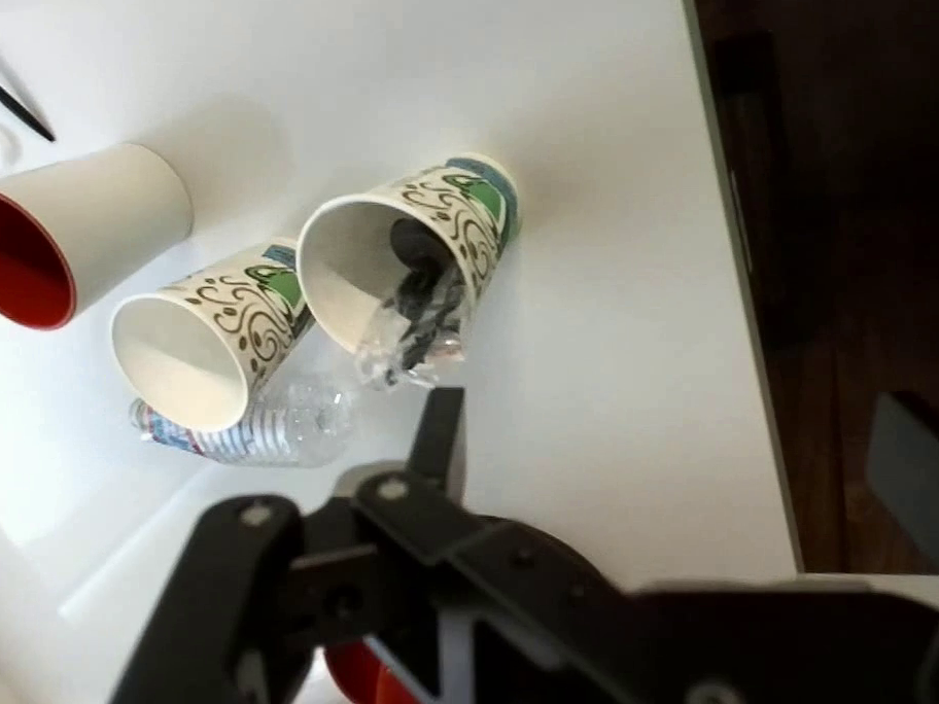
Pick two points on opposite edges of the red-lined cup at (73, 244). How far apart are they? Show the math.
Real size ≈ 8.2 cm
Endpoints: (52, 165), (90, 304)
Size in the image = √((90 − 52)² + (304 − 165)²) = 144 px
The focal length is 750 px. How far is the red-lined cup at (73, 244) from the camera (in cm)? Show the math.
Depth = focal length × real size ÷ size in the image = 750 × 8.2 ÷ 144 = 42.7 cm
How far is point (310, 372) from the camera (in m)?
0.524
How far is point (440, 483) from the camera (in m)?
0.126
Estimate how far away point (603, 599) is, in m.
0.086
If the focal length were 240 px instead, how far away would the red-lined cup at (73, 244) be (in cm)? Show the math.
Depth = focal length × real size ÷ size in the image = 240 × 8.2 ÷ 144 = 13.7 cm
